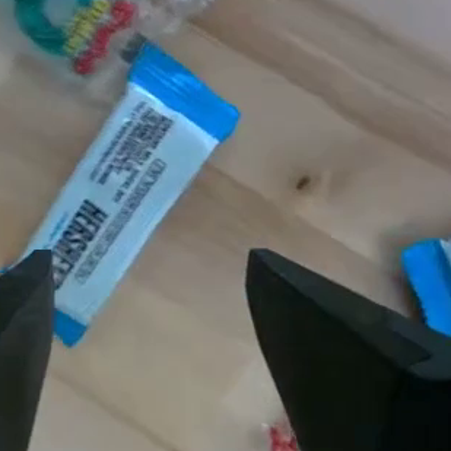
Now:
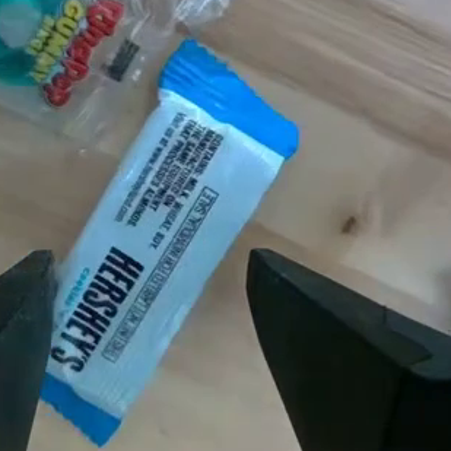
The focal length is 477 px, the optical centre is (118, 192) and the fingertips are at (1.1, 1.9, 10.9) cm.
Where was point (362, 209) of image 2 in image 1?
[316, 171]
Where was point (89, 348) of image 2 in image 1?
[65, 272]
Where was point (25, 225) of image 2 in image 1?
[44, 153]
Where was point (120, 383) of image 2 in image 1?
[87, 299]
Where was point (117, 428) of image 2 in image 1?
[84, 333]
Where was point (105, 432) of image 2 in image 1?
[75, 336]
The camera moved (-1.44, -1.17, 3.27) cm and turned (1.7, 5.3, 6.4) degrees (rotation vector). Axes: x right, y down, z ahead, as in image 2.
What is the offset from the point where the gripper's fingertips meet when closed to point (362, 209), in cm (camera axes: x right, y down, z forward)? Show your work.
Same point in image 1: (316, 171)
Lens distortion: small
With the camera's turn undone = (316, 171) rotated by (-1.7, -5.3, -6.4) degrees = (263, 167)
Shift in x = 263 - 362 = -99 px
Pixels from centre = 263 - 118 = 145 px
Depth = (focal length · move right - pixels from centre · move ahead) / shift = (477 · (-1.44) - 145 · 3.27) / (-99) = (-686.88 - 474.15) / (-99) = -1161.03 / (-99) = 11.7 cm
Right of the camera = (x - centre x) · depth / focal length = (362 - 118) · 11.7 / 477 = 6.0 cm
Down from the camera = (y - centre y) · depth / focal length = (209 - 192) · 11.7 / 477 = 0.4 cm
From the fingertips = (right, down, depth) - fingertips = (6.0, 0.4, 11.7) - (1.1, 1.9, 10.9) = (4.9, -1.5, 0.8) cm
Would the fingertips close on that exact spot? maybe
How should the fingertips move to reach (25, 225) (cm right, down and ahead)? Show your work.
Same point in image 1: (44, 153)
Lens distortion: small
With the camera's turn undone = (44, 153) rotated by (-1.7, -5.3, -6.4) degrees = (-5, 178)
Shift in y = 178 - 225 = -47 px
Pixels from centre = 178 - 192 = -14 px
Depth = (focal length · move down - pixels from centre · move ahead) / shift = (477 · (-1.17) - (-14) · 3.27) / (-47) = (-558.09 - (-45.78)) / (-47) = -512.31 / (-47) = 10.9 cm
Right of the camera = (x - centre x) · depth / focal length = (25 - 118) · 10.9 / 477 = -2.1 cm
Down from the camera = (y - centre y) · depth / focal length = (225 - 192) · 10.9 / 477 = 0.8 cm
From the fingertips = (right, down, depth) - fingertips = (-2.1, 0.8, 10.9) - (1.1, 1.9, 10.9) = (-3.2, -1.1, 0.0) cm
Would the fingertips close on that exact spot? maybe
